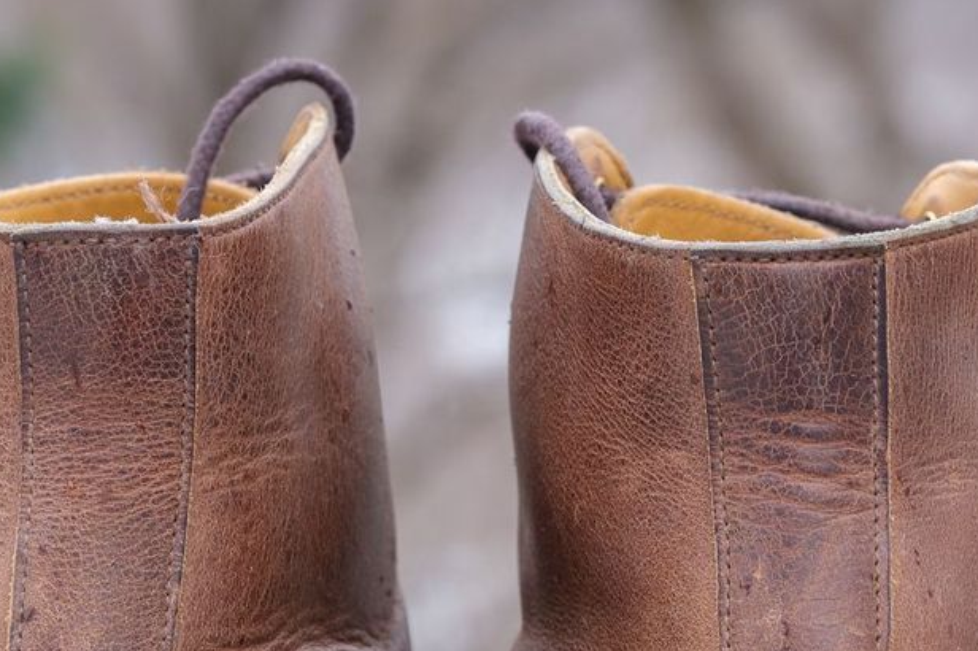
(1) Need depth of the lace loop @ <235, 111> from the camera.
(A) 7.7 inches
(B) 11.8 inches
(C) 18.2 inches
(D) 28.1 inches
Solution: C
